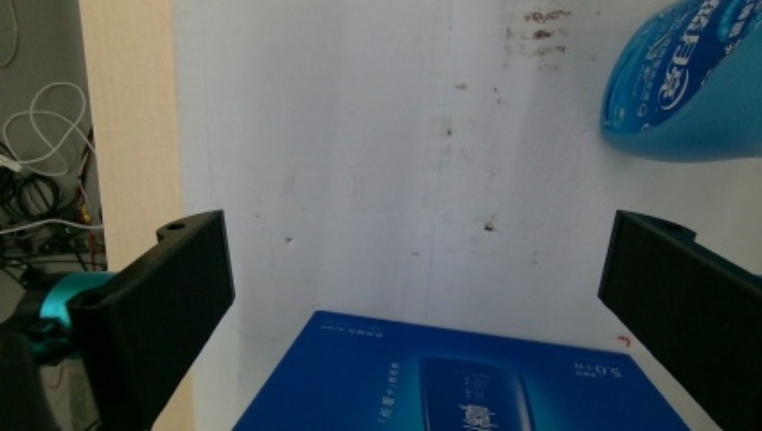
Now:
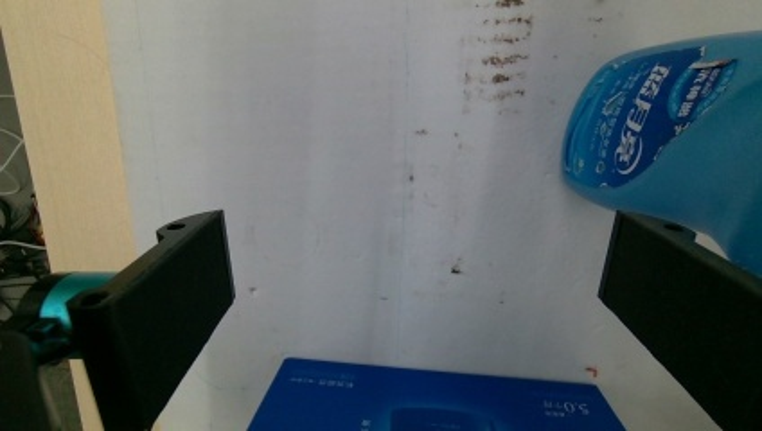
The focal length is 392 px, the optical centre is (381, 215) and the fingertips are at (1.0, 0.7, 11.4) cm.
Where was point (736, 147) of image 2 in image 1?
out of view
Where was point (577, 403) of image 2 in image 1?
[609, 367]
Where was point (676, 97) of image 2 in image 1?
[727, 21]
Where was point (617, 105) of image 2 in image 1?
[662, 47]
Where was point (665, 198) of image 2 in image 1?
[710, 127]
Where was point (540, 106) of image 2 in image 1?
[580, 63]
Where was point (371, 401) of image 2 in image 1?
[400, 349]
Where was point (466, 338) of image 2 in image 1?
[496, 298]
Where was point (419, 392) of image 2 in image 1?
[448, 346]
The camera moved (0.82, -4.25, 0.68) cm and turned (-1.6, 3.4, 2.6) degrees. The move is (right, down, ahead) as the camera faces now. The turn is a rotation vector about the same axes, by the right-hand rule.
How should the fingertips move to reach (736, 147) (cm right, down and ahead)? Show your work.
In image 1: out of view, so can't triangulate
Depth by eye ≈ 12.8 cm
Right of the camera ≈ 11.8 cm
Down from the camera ≈ -2.3 cm
Offset = (right, down, depth) − fingertips = (11.8, -2.3, 12.8) − (1.0, 0.7, 11.4) = (10.8, -3.0, 1.4) cm
Between the fingers? no
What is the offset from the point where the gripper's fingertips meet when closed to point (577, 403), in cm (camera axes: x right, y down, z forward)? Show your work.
In image 1: (609, 367)
Lens distortion: small
Without the rotation = (609, 367) rotated by (1.6, -3.4, -2.6) degrees = (583, 340)
Shift in y = 340 − 403 = -63 px
Pixels from centre = 340 − 215 = 125 px
Depth = (focal length × move down − pixels from centre × move ahead) / shift = (392 × (-4.25) − 125 × 0.68) / (-63) = (-1666 − 85) / (-63) = -1751 / (-63) = 27.8 cm
Right of the camera ≈ 14.1 cm
Down from the camera ≈ 13.5 cm
Offset = (right, down, depth) − fingertips = (14.1, 13.5, 27.8) − (1.0, 0.7, 11.4) = (13.1, 12.8, 16.4) cm
Between the fingers? no
